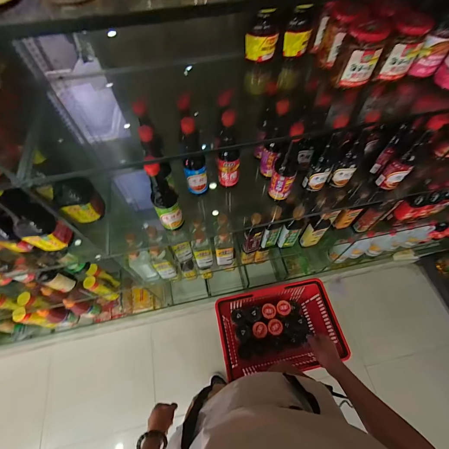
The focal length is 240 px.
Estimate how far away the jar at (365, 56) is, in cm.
44.1
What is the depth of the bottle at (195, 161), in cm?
63.6
